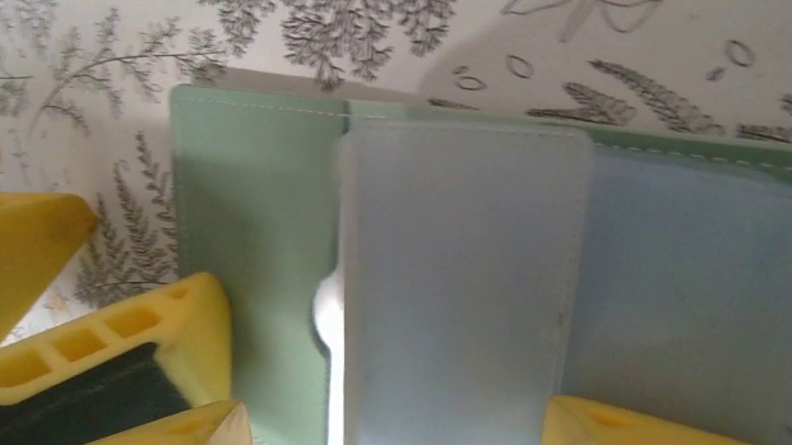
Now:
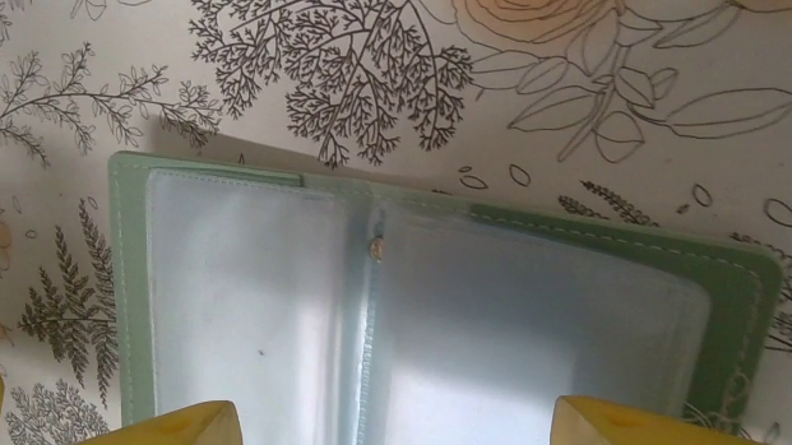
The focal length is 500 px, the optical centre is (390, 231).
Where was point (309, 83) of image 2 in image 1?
[303, 6]
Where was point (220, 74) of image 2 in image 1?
[223, 14]
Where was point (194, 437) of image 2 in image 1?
on the gripper
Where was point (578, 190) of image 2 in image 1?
[586, 73]
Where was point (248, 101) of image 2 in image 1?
[249, 37]
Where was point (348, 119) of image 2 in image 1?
[341, 37]
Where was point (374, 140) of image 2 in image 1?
[367, 55]
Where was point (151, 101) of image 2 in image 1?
[167, 54]
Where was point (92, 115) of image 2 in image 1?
[121, 79]
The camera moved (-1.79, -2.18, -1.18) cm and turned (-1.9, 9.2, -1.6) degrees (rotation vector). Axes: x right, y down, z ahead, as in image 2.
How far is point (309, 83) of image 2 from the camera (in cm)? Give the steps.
Match in image 1: (303, 6)
Lens distortion: small
Without the rotation = (303, 6) rotated by (1.9, -9.2, 1.6) degrees = (222, -28)
Disparity in y = -28 - 83 = -111 px
Pixels from centre = -28 - 231 = -259 px
Depth = (focal length * move down - pixels from centre * move ahead) / disparity = (500 * (-2.18) - (-259) * (-1.18)) / (-111) = (-1090 - 305.62) / (-111) = -1395.62 / (-111) = 12.6 cm
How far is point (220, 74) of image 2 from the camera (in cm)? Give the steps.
Match in image 1: (223, 14)
Lens distortion: small
Without the rotation = (223, 14) rotated by (1.9, -9.2, 1.6) degrees = (131, -28)
Disparity in y = -28 - 74 = -102 px
Pixels from centre = -28 - 231 = -259 px
Depth = (focal length * move down - pixels from centre * move ahead) / disparity = (500 * (-2.18) - (-259) * (-1.18)) / (-102) = (-1090 - 305.62) / (-102) = -1395.62 / (-102) = 13.7 cm
